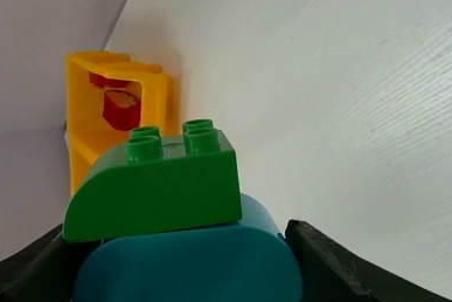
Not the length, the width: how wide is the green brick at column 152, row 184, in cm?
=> Just about 4.2 cm.
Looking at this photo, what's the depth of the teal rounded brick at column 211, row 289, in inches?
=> 4.9 in from the camera.
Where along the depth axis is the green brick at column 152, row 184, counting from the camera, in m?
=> 0.119 m or so.
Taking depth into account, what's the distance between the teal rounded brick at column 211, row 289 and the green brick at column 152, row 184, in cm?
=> Looks like 3.4 cm.
